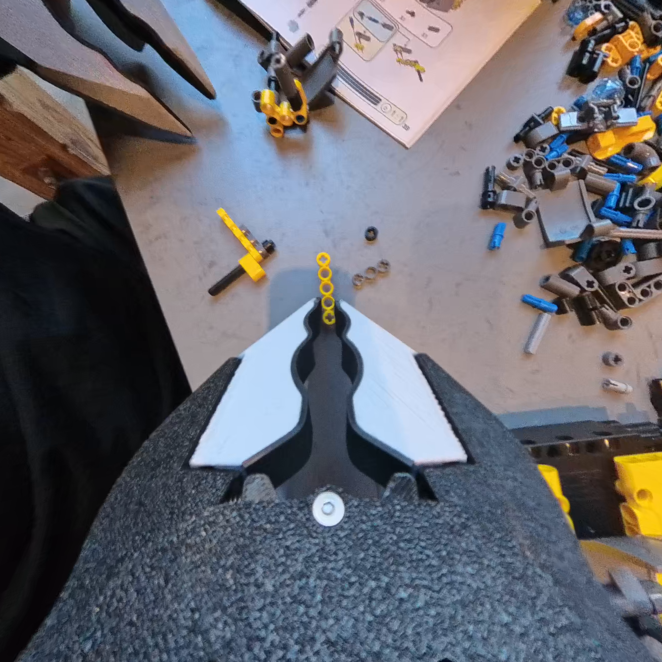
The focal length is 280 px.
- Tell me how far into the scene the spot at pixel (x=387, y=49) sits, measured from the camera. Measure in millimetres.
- 172 mm
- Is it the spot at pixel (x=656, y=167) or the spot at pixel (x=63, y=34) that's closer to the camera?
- the spot at pixel (x=63, y=34)
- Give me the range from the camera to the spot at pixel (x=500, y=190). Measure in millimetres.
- 162 mm
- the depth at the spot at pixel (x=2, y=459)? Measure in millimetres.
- 147 mm
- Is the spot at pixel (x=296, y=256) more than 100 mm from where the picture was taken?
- yes
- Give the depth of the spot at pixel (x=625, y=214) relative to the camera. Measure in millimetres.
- 154 mm
